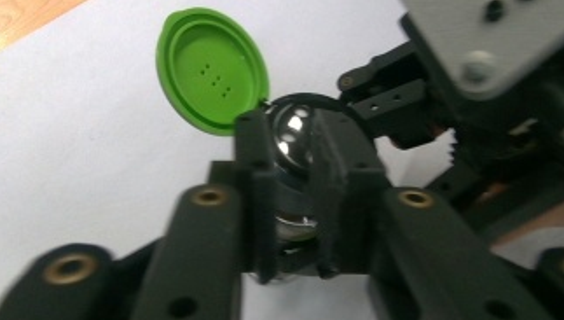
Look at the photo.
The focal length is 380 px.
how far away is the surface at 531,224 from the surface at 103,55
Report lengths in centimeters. about 27.7 cm
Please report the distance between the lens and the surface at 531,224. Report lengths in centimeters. about 14.7 cm
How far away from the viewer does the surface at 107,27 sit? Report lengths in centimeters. about 29.1 cm
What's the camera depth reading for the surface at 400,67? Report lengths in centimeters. about 15.5 cm
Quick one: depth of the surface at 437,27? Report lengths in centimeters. about 8.5 cm
